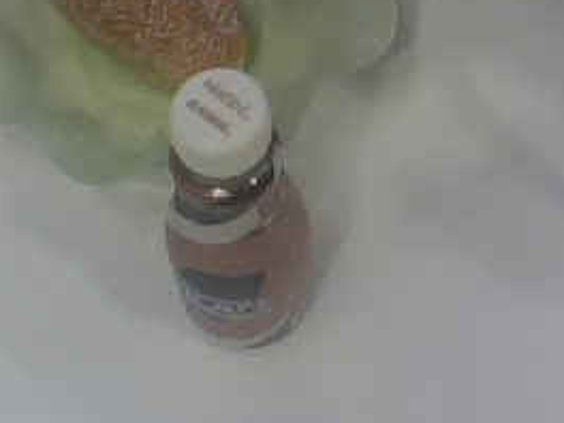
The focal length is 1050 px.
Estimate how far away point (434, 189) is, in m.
0.481
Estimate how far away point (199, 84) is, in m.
0.331
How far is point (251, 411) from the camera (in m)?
0.463
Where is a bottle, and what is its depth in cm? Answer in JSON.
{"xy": [236, 214], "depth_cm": 36.1}
